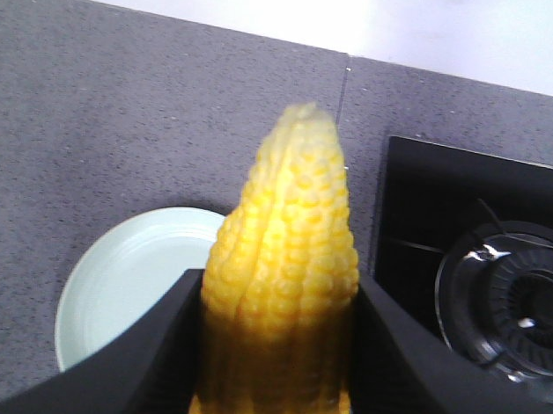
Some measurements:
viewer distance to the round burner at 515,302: 39.7 cm
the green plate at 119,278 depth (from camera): 40.1 cm
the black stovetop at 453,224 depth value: 44.7 cm
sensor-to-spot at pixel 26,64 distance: 50.0 cm
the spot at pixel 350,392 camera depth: 10.8 cm
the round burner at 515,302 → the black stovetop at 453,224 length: 9.1 cm
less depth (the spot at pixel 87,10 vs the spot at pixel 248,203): The spot at pixel 248,203
